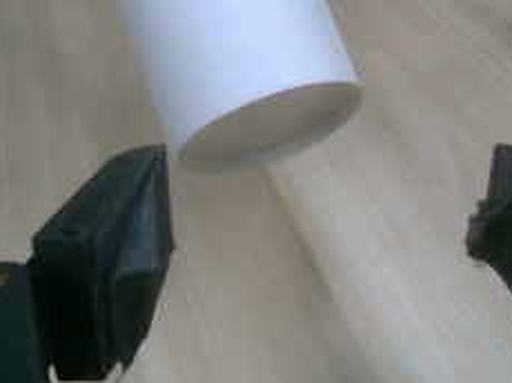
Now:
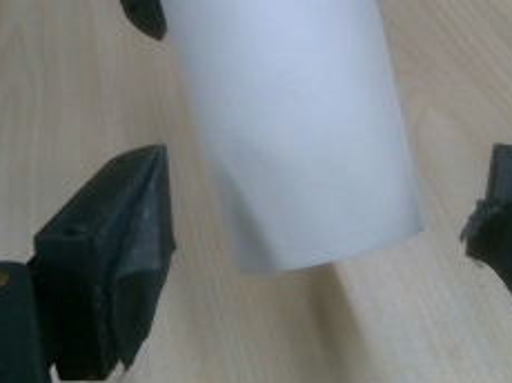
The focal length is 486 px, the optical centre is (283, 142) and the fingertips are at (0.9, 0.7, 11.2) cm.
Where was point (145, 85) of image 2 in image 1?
[104, 60]
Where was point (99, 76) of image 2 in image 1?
[58, 56]
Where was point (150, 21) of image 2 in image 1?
out of view
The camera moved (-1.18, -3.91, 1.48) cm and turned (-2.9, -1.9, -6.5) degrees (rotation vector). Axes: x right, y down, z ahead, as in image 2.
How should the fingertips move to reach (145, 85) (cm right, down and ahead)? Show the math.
In image 1: (104, 60)
Lens distortion: small
Without the rotation = (104, 60) rotated by (2.9, 1.9, 6.5) degrees = (132, 17)
Disparity in y = 17 − 85 = -68 px
Pixels from centre = 17 − 142 = -125 px
Depth = (focal length × move down − pixels from centre × move ahead) ÷ disparity = (486 × (-3.91) − (-125) × 1.48) ÷ (-68) = (-1900.26 − (-185)) ÷ (-68) = -1715.26 ÷ (-68) = 25.2 cm
Right of the camera = (x − centre x) × depth ÷ focal length = (145 − 283) × 25.2 ÷ 486 = -7.2 cm
Down from the camera = (y − centre y) × depth ÷ focal length = (85 − 142) × 25.2 ÷ 486 = -3.0 cm
From the fingertips = (right, down, depth) − fingertips = (-7.2, -3.0, 25.2) − (0.9, 0.7, 11.2) = (-8.1, -3.7, 14.0) cm
Between the fingers? no
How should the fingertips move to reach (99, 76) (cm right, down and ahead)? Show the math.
In image 1: (58, 56)
Lens distortion: small
Without the rotation = (58, 56) rotated by (2.9, 1.9, 6.5) degrees = (87, 8)
Disparity in y = 8 − 76 = -68 px
Pixels from centre = 8 − 142 = -134 px
Depth = (focal length × move down − pixels from centre × move ahead) ÷ disparity = (486 × (-3.91) − (-134) × 1.48) ÷ (-68) = (-1900.26 − (-198.32)) ÷ (-68) = -1701.94 ÷ (-68) = 25.0 cm
Right of the camera = (x − centre x) × depth ÷ focal length = (99 − 283) × 25.0 ÷ 486 = -9.5 cm
Down from the camera = (y − centre y) × depth ÷ focal length = (76 − 142) × 25.0 ÷ 486 = -3.4 cm
From the fingertips = (right, down, depth) − fingertips = (-9.5, -3.4, 25.0) − (0.9, 0.7, 11.2) = (-10.4, -4.1, 13.8) cm
Between the fingers? no
